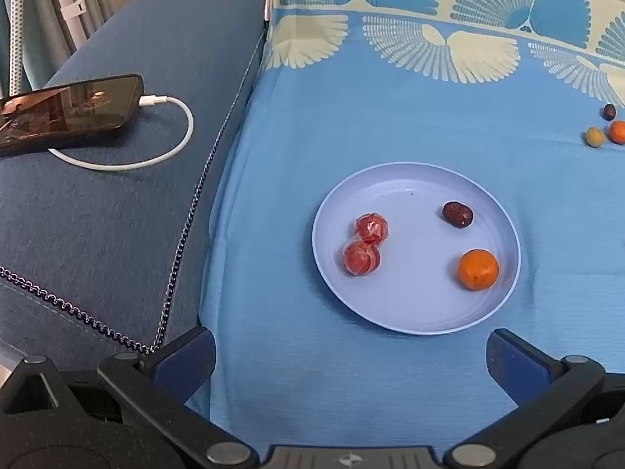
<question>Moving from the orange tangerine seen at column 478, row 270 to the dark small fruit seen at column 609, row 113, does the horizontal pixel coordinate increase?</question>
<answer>yes</answer>
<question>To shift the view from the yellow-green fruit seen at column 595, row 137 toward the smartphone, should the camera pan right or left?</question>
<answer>left</answer>
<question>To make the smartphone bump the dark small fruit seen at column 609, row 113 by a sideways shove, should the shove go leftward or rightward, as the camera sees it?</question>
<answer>rightward</answer>
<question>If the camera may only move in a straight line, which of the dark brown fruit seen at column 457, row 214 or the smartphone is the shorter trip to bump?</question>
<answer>the smartphone</answer>
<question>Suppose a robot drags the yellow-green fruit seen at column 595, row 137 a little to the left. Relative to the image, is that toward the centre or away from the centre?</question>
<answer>toward the centre</answer>
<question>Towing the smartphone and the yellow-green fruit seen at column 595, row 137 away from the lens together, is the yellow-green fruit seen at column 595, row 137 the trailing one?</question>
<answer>no</answer>
